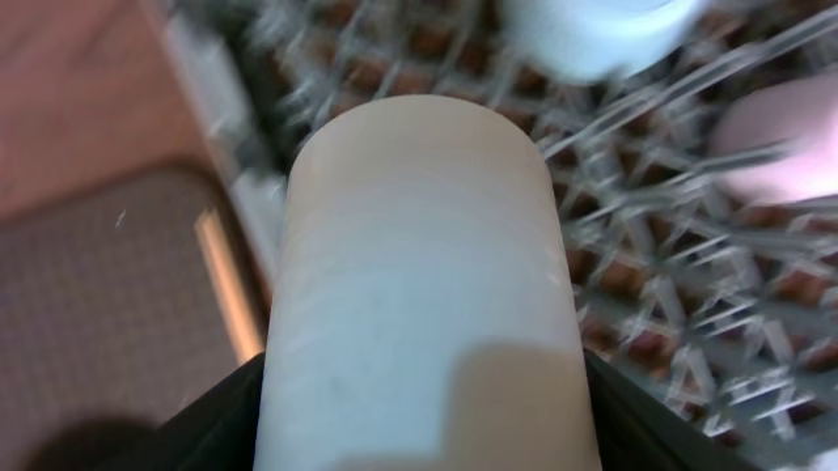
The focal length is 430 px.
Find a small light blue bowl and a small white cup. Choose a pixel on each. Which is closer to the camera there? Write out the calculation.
Small light blue bowl: pixel (596, 28), depth: about 22.2 cm
Small white cup: pixel (419, 288), depth: about 7.1 cm
Compare the depths: 7.1 < 22.2
Closer to the camera: small white cup
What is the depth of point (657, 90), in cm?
28.9
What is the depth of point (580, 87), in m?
0.295
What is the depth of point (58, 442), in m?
0.352
